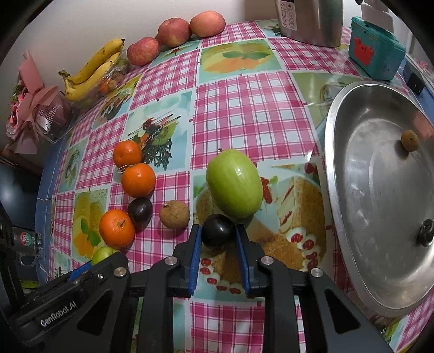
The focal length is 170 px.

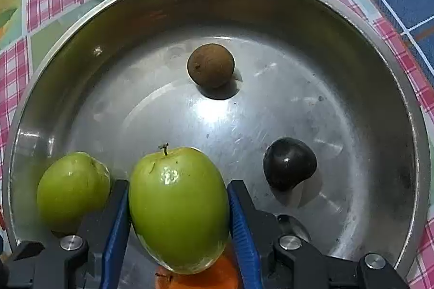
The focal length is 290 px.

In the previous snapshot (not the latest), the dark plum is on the left.
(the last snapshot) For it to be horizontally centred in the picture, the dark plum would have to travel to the left.
